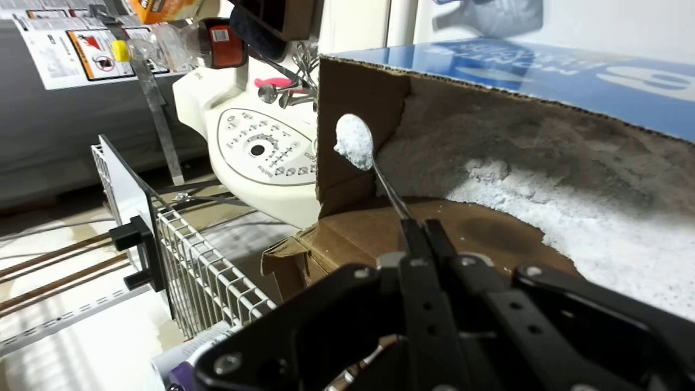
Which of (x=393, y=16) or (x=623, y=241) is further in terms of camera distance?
(x=393, y=16)

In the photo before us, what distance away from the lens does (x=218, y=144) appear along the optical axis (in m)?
0.796

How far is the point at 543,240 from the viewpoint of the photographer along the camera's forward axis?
368mm

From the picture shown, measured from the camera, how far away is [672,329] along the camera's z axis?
9.6cm

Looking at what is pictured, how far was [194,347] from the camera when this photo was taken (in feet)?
1.479

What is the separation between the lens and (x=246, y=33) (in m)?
0.763

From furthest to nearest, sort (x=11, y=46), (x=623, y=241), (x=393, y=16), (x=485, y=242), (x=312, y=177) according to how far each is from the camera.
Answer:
(x=11, y=46), (x=312, y=177), (x=393, y=16), (x=485, y=242), (x=623, y=241)

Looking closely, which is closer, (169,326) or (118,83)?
(169,326)

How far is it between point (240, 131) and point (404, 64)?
1.946 ft

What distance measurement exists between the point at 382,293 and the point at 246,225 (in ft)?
3.385

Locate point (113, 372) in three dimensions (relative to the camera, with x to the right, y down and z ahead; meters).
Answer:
(-0.418, 0.307, 0.703)

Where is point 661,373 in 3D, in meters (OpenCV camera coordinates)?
(0.072, 0.040, 0.092)

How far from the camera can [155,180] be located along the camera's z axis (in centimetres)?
125.7

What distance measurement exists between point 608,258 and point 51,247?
1179 mm

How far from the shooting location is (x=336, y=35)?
2.030 ft

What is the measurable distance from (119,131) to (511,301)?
4.064ft

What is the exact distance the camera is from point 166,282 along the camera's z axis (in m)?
0.674
